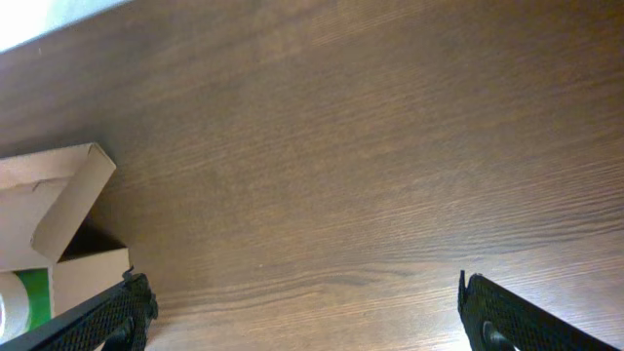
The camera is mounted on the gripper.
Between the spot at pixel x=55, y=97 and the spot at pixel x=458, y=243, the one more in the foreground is the spot at pixel x=458, y=243.
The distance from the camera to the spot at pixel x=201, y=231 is 0.383m.
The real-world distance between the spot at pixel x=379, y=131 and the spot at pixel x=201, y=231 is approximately 0.242m.
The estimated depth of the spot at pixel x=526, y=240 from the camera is 0.319m.
